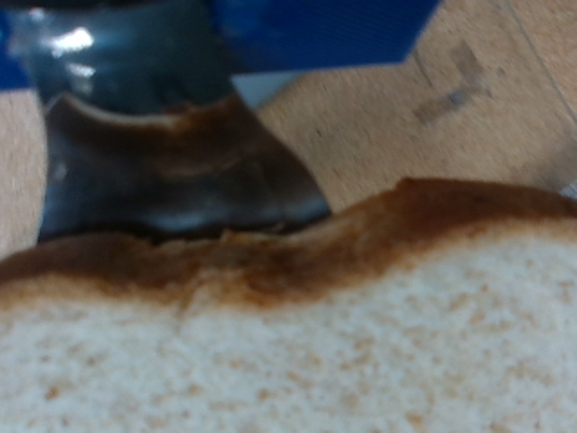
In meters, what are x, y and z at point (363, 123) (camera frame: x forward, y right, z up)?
(0.311, 0.037, 0.051)

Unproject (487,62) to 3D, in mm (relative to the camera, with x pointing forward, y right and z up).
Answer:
(308, 106, 84)

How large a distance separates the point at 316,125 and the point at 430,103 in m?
0.07

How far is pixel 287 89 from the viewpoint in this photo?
11.83 inches

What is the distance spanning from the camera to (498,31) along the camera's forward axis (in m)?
0.30

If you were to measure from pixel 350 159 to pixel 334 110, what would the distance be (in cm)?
3.0

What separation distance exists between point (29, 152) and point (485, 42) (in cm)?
25.3

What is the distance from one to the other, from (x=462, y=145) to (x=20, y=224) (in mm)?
253

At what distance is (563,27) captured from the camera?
308 mm

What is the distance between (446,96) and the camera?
312 millimetres

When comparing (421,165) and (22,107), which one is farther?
(421,165)

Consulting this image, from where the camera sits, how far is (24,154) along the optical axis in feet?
0.97

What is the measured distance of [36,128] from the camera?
29.2cm

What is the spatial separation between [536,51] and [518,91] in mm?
23

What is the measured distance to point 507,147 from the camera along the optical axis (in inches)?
12.85

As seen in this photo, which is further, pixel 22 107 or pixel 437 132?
pixel 437 132

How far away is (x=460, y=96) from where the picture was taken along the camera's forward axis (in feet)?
1.03

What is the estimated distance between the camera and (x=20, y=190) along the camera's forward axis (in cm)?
30.1

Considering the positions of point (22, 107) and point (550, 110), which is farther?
point (550, 110)

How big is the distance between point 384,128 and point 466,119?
0.05 m

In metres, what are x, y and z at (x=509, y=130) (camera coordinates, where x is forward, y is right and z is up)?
(0.323, 0.124, 0.049)
